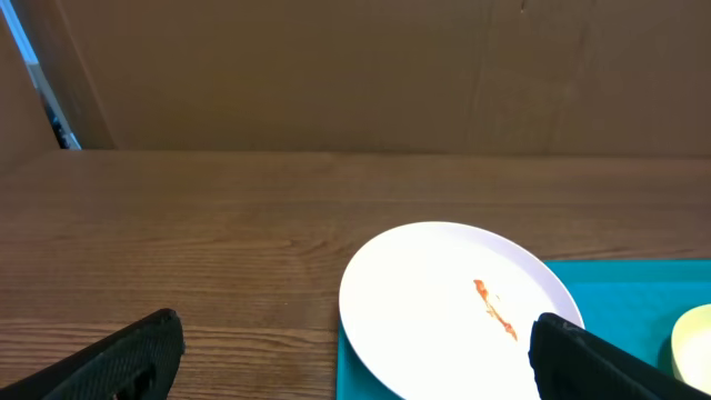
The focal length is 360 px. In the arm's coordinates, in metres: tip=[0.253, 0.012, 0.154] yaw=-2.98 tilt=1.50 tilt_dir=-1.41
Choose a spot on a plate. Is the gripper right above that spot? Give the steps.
Plate: pixel (438, 331)
Going straight down, the gripper lands: below the image
Error right in the image ≈ 0.067 m
Error up in the image ≈ 0.130 m
Image right, in the arm's axes = (cos(yaw), sin(yaw)) = (cos(-2.98), sin(-2.98)) = (-0.987, -0.161)
Image up, in the arm's axes = (-sin(yaw), cos(yaw)) = (0.161, -0.987)
Move = error right × image right + error up × image up = 0.067 × (-0.987, -0.161) + 0.130 × (0.161, -0.987) = (-0.045, -0.139) m
Goal = tip + move = (0.253, 0.012) + (-0.045, -0.139) = (0.208, -0.127) m
Length of the move = √((-0.045)² + (-0.139)²) = 0.146 m
Lined up (within 0.02 m)? 0.146 ≥ 0.02, so no
